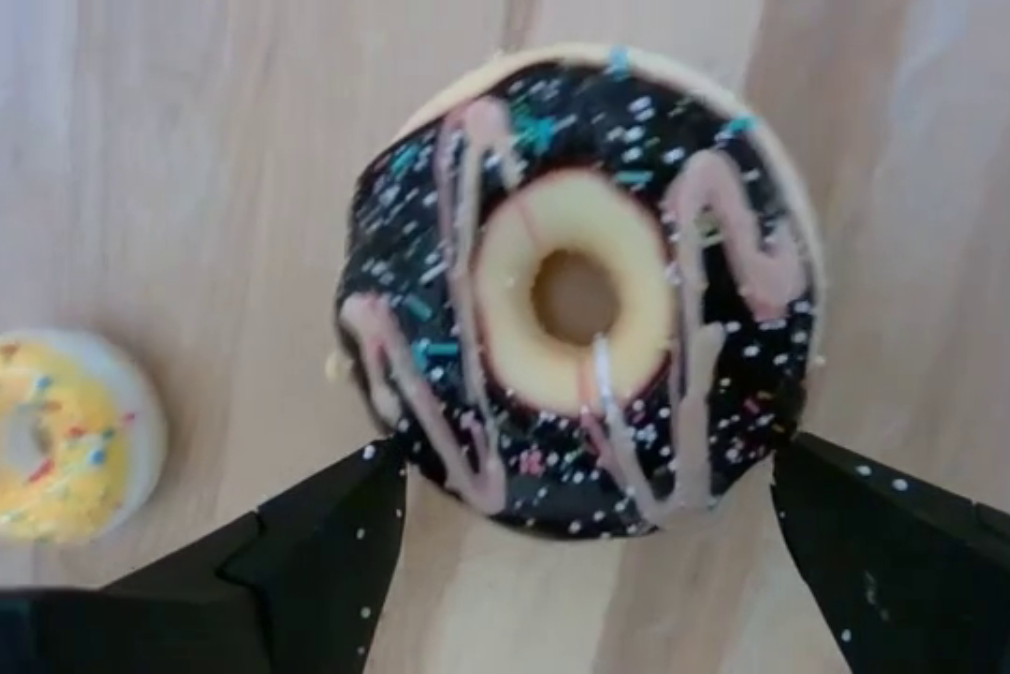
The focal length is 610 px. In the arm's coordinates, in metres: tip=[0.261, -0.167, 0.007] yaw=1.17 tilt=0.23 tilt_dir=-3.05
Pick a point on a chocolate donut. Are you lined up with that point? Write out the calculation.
Chocolate donut: at (577, 291)
Spot straight below the gripper: (585, 449)
Offset right in the image: about -0.001 m
Offset up in the image: about 0.029 m
Image right, in the arm's axes = (cos(yaw), sin(yaw)) = (cos(1.17), sin(1.17)) = (0.390, 0.921)
Image up, in the arm's axes = (-sin(yaw), cos(yaw)) = (-0.921, 0.390)
Move = offset right * image right + offset up * image up = -0.001 * (0.390, 0.921) + 0.029 * (-0.921, 0.390) = (-0.027, 0.010) m
Goal = tip + move = (0.261, -0.167) + (-0.027, 0.010) = (0.234, -0.157) m
Length of the move = sqrt((-0.027)^2 + 0.010^2) = 0.029 m
Lined up (within 0.02 m)? 0.029 >= 0.02, so no
